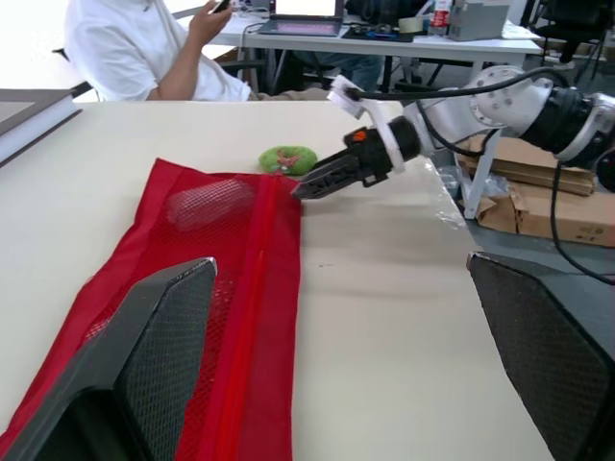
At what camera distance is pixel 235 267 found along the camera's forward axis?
1.059 ft

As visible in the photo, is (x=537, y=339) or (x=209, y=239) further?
(x=209, y=239)

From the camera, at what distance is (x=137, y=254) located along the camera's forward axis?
0.338m

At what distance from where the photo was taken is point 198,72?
97.3 centimetres

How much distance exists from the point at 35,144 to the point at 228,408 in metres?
0.537

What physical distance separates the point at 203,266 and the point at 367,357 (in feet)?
0.663

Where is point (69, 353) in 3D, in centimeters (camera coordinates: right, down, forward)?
(-16.6, 8.1, 25.6)

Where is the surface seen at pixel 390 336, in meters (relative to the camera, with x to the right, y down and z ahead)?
(0.061, 0.076, 0.283)

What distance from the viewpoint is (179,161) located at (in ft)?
1.600

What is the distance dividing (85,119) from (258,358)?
22.30 inches

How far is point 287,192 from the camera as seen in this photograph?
0.410m

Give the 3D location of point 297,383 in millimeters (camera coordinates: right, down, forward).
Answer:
(-9, 99, 252)

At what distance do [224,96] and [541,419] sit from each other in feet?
3.549

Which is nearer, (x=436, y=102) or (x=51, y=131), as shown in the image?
(x=436, y=102)

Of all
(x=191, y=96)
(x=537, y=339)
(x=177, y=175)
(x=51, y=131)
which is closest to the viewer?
(x=537, y=339)

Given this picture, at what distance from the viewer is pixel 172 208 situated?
38.1cm

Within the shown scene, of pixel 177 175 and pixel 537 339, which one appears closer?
pixel 537 339

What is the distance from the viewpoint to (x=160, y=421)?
66 millimetres

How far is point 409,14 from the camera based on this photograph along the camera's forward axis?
129.5 centimetres

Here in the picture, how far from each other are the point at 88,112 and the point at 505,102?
645 millimetres

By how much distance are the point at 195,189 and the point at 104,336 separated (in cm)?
35.6

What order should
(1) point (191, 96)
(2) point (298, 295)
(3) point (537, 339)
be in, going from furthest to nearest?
(1) point (191, 96) > (2) point (298, 295) > (3) point (537, 339)

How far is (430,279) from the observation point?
329 millimetres
